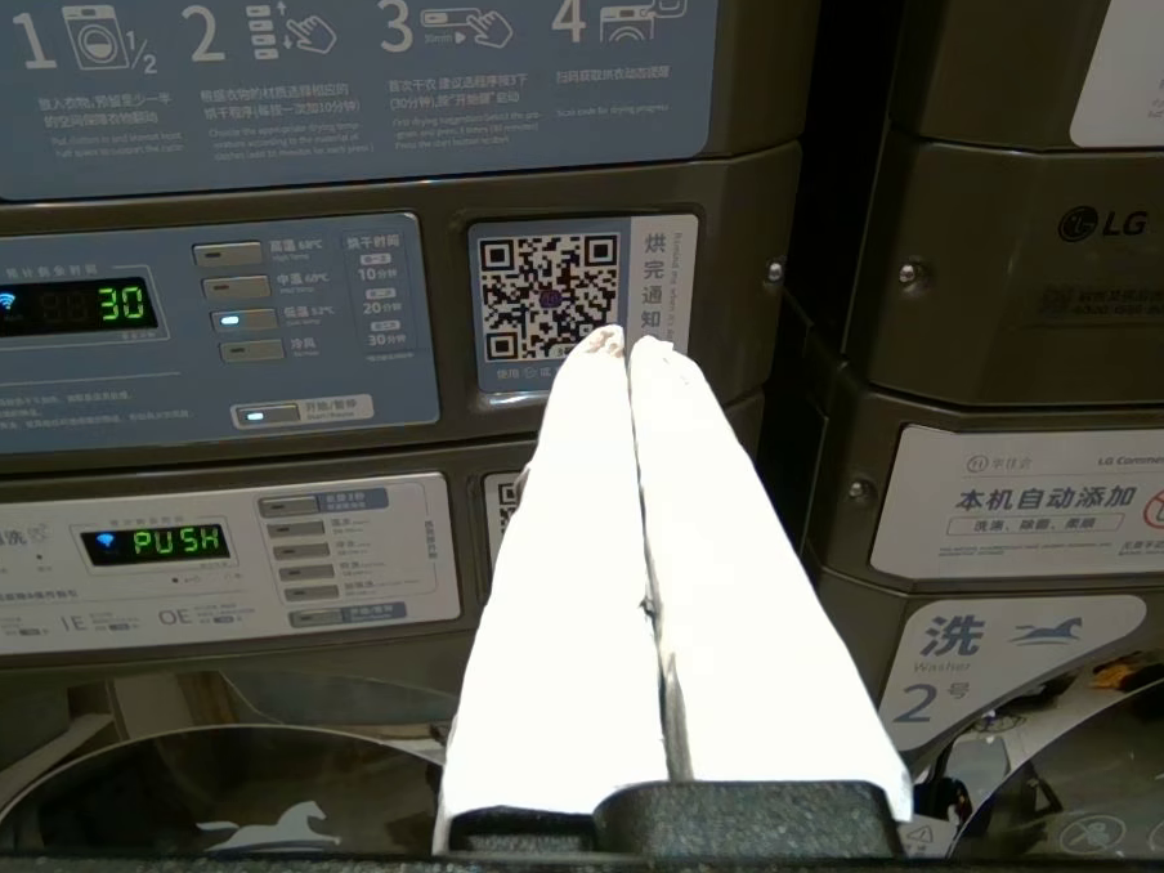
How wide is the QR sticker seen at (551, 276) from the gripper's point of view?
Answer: Approx. 6.2 cm
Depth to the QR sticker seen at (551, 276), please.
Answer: Approx. 37.7 cm
